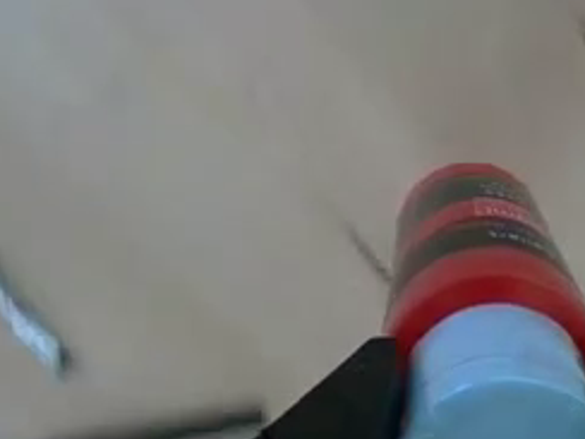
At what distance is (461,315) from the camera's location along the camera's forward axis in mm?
101

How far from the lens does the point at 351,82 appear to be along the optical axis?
0.21 m

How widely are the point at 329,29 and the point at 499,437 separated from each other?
149mm

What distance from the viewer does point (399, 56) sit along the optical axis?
8.24 inches

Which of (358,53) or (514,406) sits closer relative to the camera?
(514,406)

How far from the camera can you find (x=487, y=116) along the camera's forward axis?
0.21m

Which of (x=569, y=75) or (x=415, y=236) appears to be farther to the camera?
(x=569, y=75)

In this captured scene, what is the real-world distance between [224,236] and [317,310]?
1.42 inches

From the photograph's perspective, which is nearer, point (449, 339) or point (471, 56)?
point (449, 339)

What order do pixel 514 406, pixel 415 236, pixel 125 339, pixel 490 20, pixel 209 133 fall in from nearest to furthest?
pixel 514 406 < pixel 415 236 < pixel 490 20 < pixel 209 133 < pixel 125 339

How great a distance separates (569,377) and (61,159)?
187 millimetres

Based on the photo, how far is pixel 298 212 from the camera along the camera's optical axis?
23.1 centimetres

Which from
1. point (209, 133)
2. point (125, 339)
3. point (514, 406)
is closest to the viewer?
point (514, 406)

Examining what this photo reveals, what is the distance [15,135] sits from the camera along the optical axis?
0.789 ft

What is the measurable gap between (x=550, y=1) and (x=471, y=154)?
0.152ft

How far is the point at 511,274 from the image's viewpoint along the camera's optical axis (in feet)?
0.35

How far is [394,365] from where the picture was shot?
9.4cm

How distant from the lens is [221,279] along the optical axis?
0.24m

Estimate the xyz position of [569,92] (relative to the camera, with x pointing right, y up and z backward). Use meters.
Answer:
(0.075, 0.035, -0.203)

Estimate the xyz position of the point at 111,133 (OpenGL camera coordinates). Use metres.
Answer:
(-0.050, 0.025, -0.234)

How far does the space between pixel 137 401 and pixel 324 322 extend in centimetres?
7.1

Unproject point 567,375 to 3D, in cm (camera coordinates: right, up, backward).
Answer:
(3.1, -1.8, -8.4)

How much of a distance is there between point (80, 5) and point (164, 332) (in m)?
0.10
